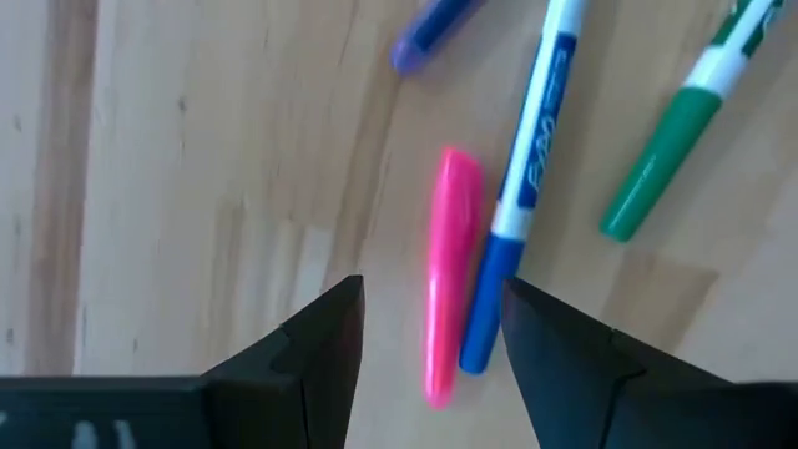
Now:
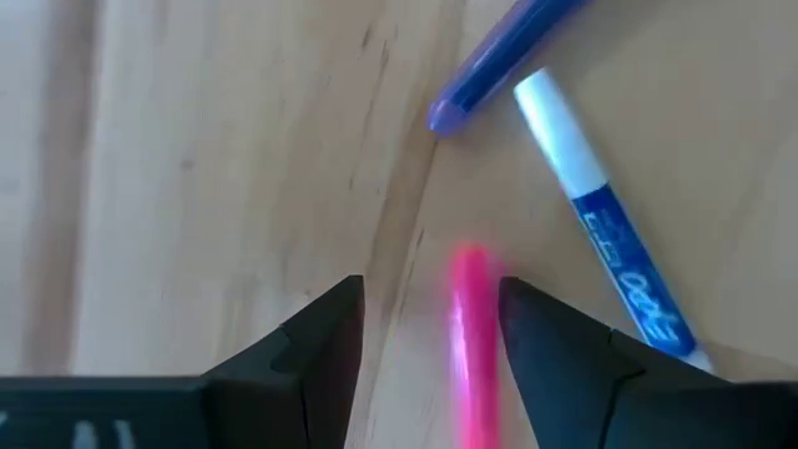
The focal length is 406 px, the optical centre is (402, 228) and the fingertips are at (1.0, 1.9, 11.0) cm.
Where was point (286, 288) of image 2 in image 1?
[271, 215]
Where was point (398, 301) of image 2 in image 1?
[371, 219]
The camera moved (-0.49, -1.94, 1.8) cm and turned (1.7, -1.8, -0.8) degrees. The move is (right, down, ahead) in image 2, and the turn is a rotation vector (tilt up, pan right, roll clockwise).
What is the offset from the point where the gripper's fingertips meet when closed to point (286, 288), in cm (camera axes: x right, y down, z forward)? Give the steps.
Same point in image 1: (271, 215)
Lens distortion: small
Without the rotation = (271, 215) rotated by (-1.7, 1.8, 0.8) degrees = (285, 225)
Parallax in y = 225 − 288 = -63 px
Pixels from centre = 225 − 228 = -3 px
Depth = (focal length × move down − pixels from centre × move ahead) ÷ parallax = (406 × (-1.94) − (-3) × 1.8) ÷ (-63) = (-787.64 − (-5.4)) ÷ (-63) = -782.24 ÷ (-63) = 12.4 cm
Right of the camera = (x − centre x) × depth ÷ focal length = (286 − 402) × 12.4 ÷ 406 = -3.5 cm
Down from the camera = (y − centre y) × depth ÷ focal length = (288 − 228) × 12.4 ÷ 406 = 1.8 cm
Offset = (right, down, depth) − fingertips = (-3.5, 1.8, 12.4) − (1.0, 1.9, 11.0) = (-4.5, -0.1, 1.4) cm
If I closed now, would that point be between the fingertips? maybe
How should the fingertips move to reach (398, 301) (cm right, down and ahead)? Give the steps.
Same point in image 1: (371, 219)
Lens distortion: small
Without the rotation = (371, 219) rotated by (-1.7, 1.8, 0.8) degrees = (384, 231)
Parallax in y = 231 − 301 = -70 px
Pixels from centre = 231 − 228 = 3 px
Depth = (focal length × move down − pixels from centre × move ahead) ÷ parallax = (406 × (-1.94) − 3 × 1.8) ÷ (-70) = (-787.64 − 5.4) ÷ (-70) = -793.04 ÷ (-70) = 11.3 cm
Right of the camera = (x − centre x) × depth ÷ focal length = (398 − 402) × 11.3 ÷ 406 = -0.1 cm
Down from the camera = (y − centre y) × depth ÷ focal length = (301 − 228) × 11.3 ÷ 406 = 2.0 cm
Offset = (right, down, depth) − fingertips = (-0.1, 2.0, 11.3) − (1.0, 1.9, 11.0) = (-1.1, 0.1, 0.3) cm
If I closed now, would that point be between the fingertips? yes
